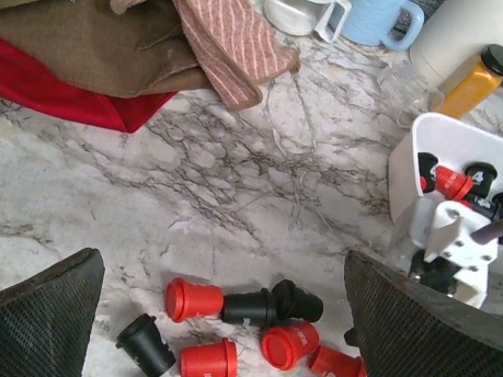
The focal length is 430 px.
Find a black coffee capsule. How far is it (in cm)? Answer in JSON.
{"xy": [140, 339], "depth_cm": 31.6}
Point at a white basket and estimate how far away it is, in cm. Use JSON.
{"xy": [459, 144], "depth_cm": 52.9}
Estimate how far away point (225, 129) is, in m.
0.47
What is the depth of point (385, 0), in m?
0.55
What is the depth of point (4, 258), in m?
0.34
